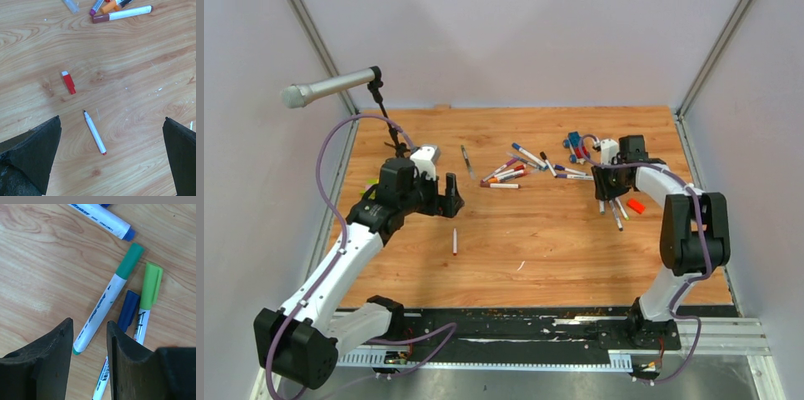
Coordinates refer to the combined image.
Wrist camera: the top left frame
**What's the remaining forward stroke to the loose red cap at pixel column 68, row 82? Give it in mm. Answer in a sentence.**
Projected onto the approach axis, the distance from the fingertips to the loose red cap at pixel column 68, row 82 comes to 126 mm.

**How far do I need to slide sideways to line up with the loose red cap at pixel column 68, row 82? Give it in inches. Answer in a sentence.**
To be in line with the loose red cap at pixel column 68, row 82, the fingertips should slide 2.9 in to the left.

